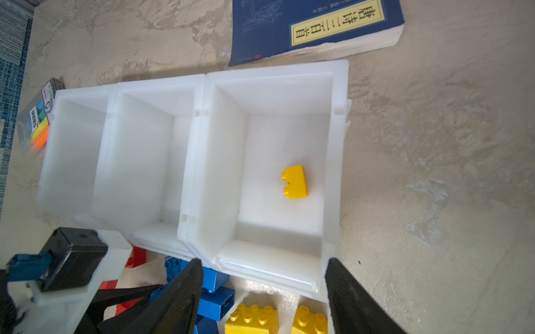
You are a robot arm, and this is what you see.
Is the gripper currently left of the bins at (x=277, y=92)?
yes
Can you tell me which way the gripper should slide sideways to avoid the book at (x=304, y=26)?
left
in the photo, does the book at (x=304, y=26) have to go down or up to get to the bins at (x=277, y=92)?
down
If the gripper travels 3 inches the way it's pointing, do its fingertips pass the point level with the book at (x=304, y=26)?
no
